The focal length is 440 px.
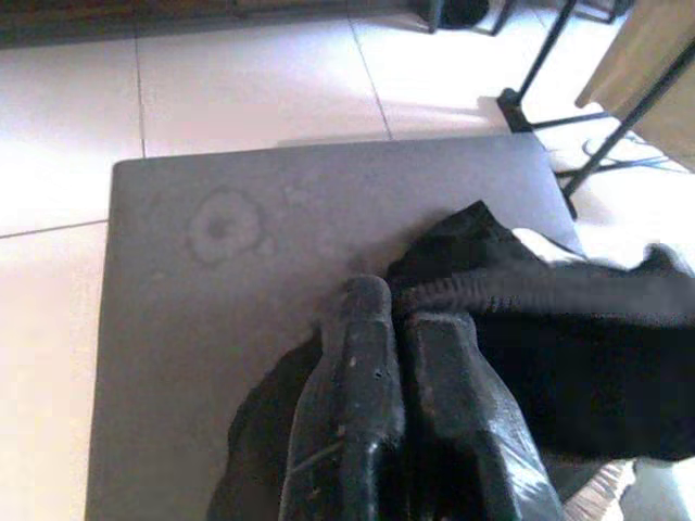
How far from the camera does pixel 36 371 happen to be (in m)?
0.787

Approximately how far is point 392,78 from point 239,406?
0.926 metres

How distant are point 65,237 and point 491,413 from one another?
101.5cm

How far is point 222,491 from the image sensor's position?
0.395 m

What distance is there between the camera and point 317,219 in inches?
19.97

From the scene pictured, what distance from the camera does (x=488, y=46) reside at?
1171 mm

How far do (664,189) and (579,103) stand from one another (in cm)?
32.8

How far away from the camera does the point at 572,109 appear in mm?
1105

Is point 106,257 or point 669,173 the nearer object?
point 106,257

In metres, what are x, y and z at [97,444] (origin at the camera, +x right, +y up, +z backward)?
(-0.237, -0.174, -0.417)

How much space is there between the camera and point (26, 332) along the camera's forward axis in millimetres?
811

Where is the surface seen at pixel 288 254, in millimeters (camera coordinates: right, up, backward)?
(-66, 7, -486)

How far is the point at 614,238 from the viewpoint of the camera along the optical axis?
983 millimetres

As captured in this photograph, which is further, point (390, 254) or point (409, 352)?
point (390, 254)

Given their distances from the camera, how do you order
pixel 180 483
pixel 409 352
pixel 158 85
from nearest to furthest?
pixel 409 352, pixel 180 483, pixel 158 85

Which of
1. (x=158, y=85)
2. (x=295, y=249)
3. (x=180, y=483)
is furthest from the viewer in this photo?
(x=158, y=85)

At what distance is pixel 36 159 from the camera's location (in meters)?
0.943

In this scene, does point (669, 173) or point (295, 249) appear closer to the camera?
point (295, 249)

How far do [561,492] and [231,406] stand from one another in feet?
0.959

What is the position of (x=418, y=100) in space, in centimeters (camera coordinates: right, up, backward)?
(17.3, 39.3, -107.8)

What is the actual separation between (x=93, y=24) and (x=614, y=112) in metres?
1.082

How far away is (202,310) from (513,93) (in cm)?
92.0

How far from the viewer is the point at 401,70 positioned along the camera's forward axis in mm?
1113
